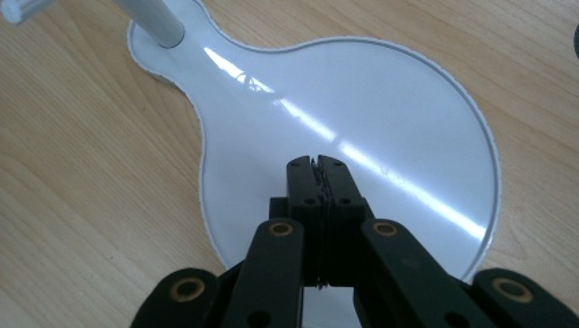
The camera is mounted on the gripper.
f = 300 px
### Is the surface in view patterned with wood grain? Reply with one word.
Yes

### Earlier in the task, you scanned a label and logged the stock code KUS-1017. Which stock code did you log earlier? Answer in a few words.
KUS-1017

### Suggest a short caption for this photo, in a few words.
Black gripper above a shiny pale base

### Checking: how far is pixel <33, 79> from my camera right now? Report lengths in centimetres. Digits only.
21.7

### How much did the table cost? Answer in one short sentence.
I can't tell the table's price from a photo.

